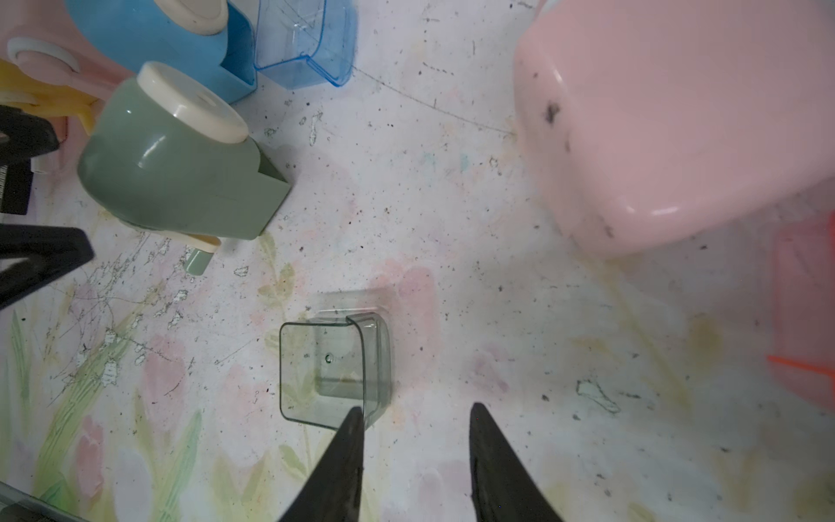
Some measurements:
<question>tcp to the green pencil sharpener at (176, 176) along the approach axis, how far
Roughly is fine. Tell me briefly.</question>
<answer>8 cm forward.</answer>
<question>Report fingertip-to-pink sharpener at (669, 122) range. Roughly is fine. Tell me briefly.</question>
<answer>Around 10 cm to the pink sharpener at (669, 122).</answer>
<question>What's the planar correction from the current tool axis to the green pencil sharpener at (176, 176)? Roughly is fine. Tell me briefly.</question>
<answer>Shift 12 cm to the left and 6 cm up.</answer>
